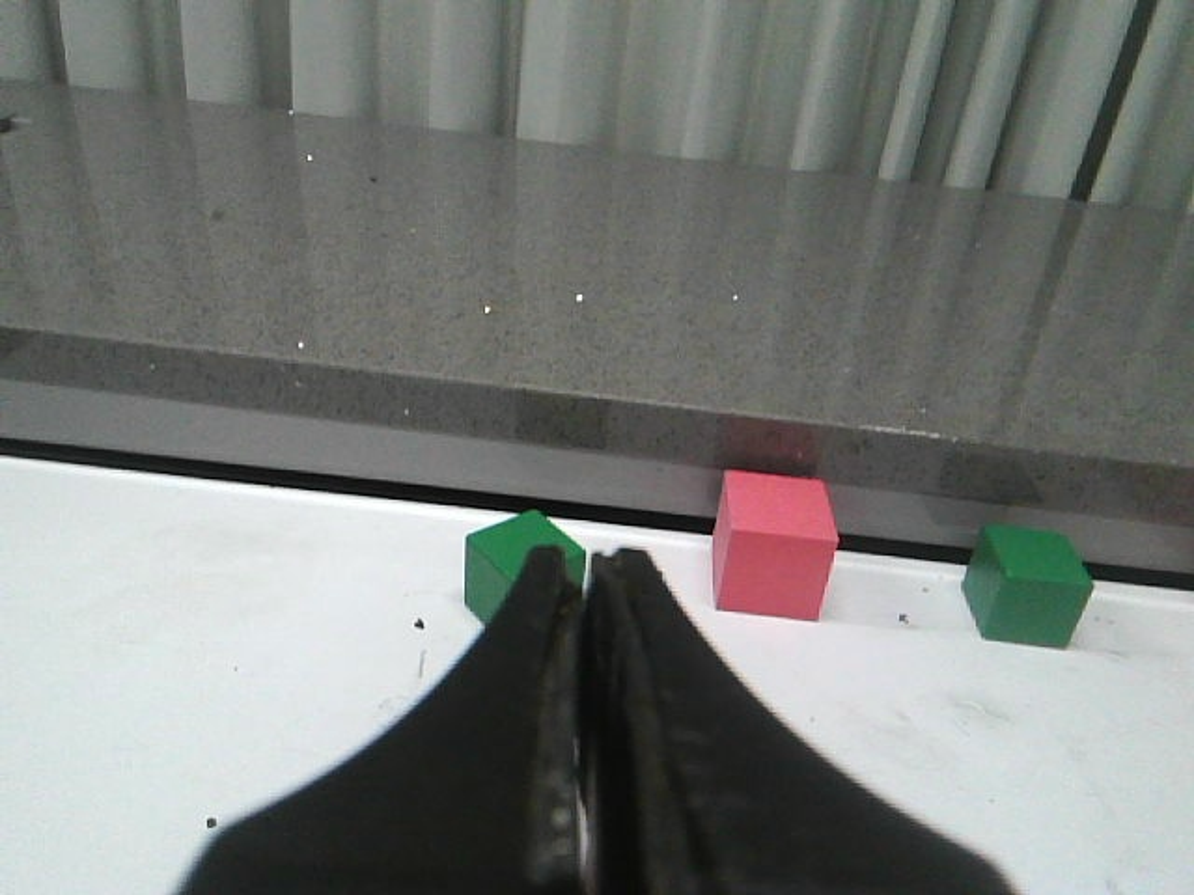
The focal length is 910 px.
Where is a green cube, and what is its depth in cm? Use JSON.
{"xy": [1027, 582], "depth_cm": 51.1}
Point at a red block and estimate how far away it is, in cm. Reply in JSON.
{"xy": [777, 532], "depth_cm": 50.6}
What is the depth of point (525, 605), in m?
0.100
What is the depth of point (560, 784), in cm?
6.8
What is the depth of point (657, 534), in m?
0.593
